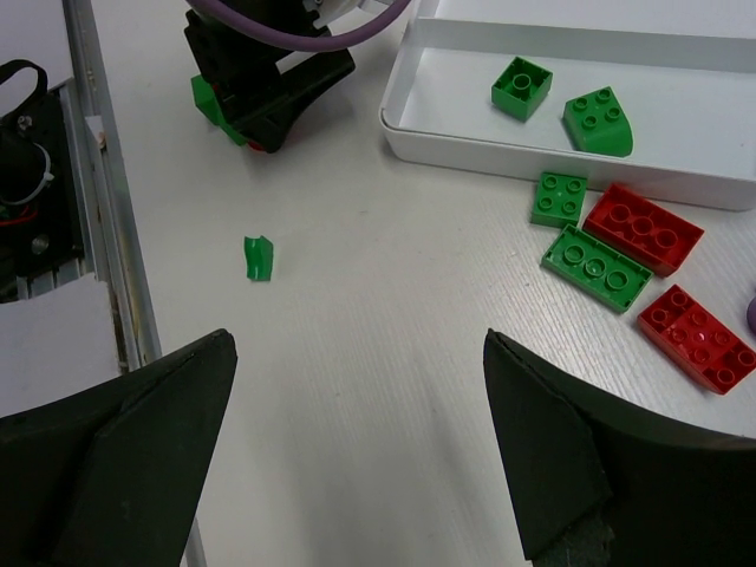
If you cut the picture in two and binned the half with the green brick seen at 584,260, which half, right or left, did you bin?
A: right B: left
A: right
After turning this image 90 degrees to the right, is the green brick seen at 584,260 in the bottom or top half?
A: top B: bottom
B: bottom
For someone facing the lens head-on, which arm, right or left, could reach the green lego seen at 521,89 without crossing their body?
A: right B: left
B: left
